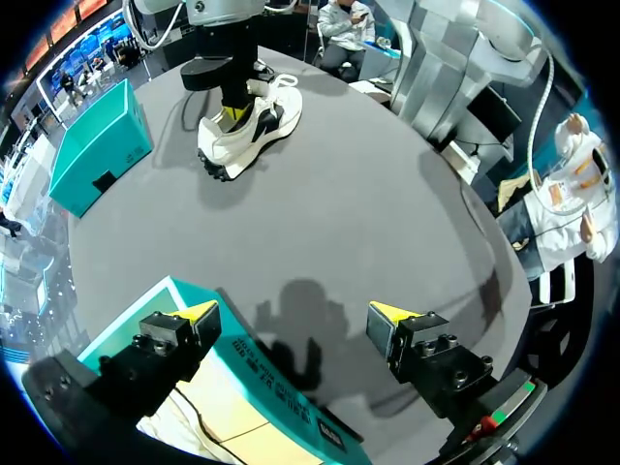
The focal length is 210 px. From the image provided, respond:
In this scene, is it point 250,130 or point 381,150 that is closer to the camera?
point 250,130

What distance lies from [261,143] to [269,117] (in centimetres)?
5.5

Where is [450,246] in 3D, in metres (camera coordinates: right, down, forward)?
(0.304, 0.030, 0.342)

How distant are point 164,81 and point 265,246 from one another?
0.881 meters

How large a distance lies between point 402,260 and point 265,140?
0.340 m

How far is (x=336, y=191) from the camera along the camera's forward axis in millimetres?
367

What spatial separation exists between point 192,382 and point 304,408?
7.16 inches

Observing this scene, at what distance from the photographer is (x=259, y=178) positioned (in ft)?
1.202

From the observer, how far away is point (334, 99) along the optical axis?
484 millimetres

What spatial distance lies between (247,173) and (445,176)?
46.2 cm

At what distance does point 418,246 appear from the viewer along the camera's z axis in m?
0.338

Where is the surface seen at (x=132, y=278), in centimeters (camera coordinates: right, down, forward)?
(-31.8, 8.7, 27.5)

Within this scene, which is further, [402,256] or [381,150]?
[381,150]

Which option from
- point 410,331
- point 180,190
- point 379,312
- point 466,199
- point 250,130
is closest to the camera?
point 410,331

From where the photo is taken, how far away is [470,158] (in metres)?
0.785

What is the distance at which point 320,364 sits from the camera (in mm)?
257

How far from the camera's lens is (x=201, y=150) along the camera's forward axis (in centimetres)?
31.6

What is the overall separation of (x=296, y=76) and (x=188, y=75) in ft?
1.670

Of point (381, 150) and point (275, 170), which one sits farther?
point (381, 150)

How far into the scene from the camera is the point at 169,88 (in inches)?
20.02

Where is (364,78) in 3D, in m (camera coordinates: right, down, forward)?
(0.418, -1.043, 1.066)

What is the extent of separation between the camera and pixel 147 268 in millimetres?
286

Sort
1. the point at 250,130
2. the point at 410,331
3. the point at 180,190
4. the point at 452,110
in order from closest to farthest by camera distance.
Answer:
1. the point at 410,331
2. the point at 250,130
3. the point at 180,190
4. the point at 452,110
